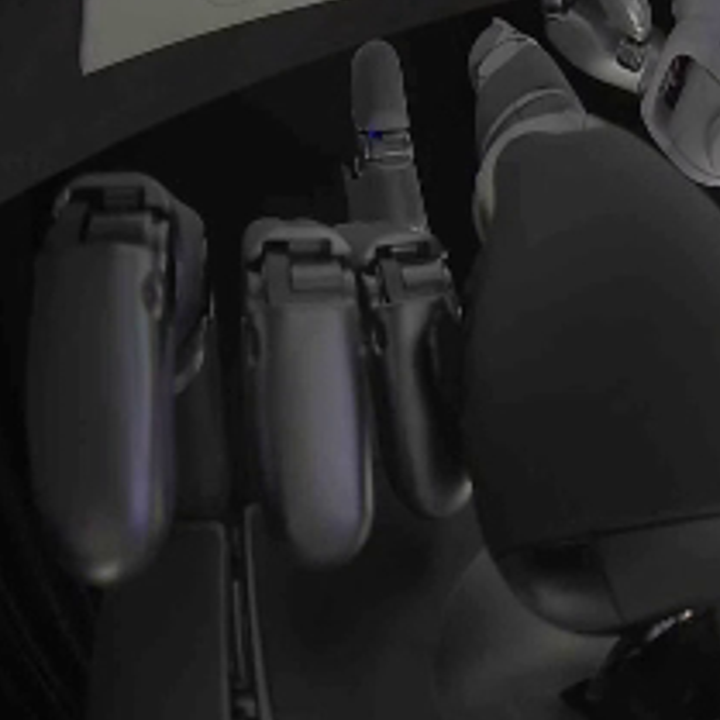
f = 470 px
<question>How much distance separates the camera from point (146, 15) in millimetres? Digits only.</question>
<answer>195</answer>
<question>How much distance separates the camera from point (80, 12) in millimetres? Digits only.</question>
<answer>173</answer>
<question>How much distance separates the camera from point (129, 108) in millimetres? Digits only.</question>
<answer>279</answer>
<question>How much distance separates the camera from point (105, 115) in millimetres? Digits only.</question>
<answer>267</answer>
<question>How much distance separates the camera from point (67, 146) in millimetres? Digits only.</question>
<answer>268</answer>
